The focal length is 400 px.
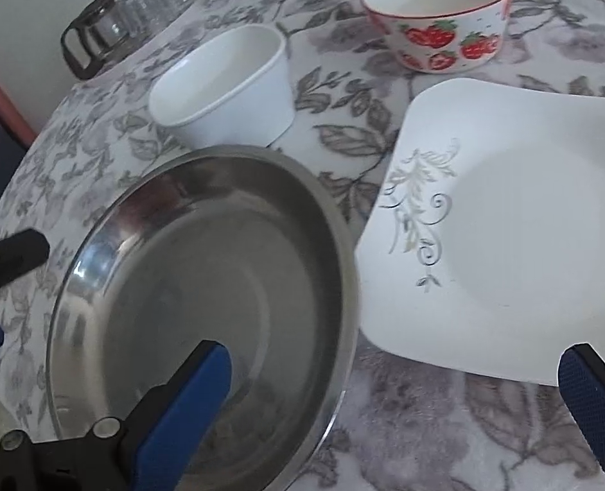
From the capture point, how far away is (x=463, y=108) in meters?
0.209

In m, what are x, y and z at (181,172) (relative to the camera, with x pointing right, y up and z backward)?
(-0.088, 0.050, -0.271)

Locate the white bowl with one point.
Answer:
(224, 91)

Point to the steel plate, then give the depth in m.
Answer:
(205,309), 0.241 m

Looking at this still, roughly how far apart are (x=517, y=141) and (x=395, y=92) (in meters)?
0.104

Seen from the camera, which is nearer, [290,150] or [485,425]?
[485,425]

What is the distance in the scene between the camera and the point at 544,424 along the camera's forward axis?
0.135m

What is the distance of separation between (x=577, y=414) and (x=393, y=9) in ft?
1.043

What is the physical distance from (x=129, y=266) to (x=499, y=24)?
0.323 m

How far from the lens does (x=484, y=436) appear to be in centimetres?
14.5

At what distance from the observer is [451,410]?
6.17 inches

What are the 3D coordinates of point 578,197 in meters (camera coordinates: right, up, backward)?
(0.144, 0.025, -0.171)

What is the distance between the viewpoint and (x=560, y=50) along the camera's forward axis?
23.1 centimetres

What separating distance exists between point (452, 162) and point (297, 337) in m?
0.131

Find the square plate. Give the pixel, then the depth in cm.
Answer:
(539, 239), 17.1 cm

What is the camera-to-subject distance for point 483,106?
205mm

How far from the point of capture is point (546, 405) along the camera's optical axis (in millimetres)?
138

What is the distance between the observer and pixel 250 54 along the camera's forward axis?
302mm

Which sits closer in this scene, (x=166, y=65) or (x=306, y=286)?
(x=306, y=286)

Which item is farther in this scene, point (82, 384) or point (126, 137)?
point (126, 137)
